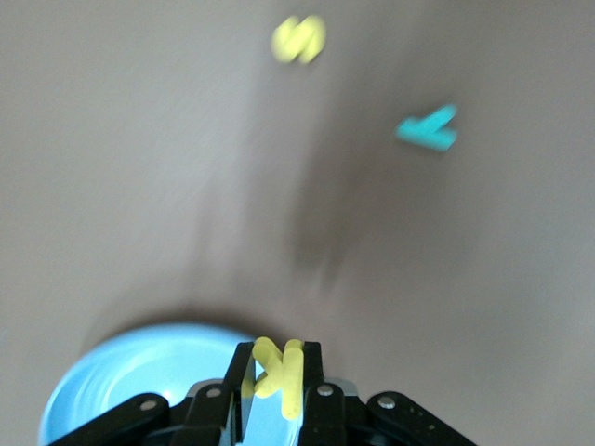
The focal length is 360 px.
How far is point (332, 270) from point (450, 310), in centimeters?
9.2 centimeters
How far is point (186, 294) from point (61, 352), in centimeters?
10.3 centimeters
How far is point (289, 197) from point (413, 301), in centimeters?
11.5 centimeters
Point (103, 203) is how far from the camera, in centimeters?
23.0 centimeters
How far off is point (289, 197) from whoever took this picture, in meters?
0.233 meters
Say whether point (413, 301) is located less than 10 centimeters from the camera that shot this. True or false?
false
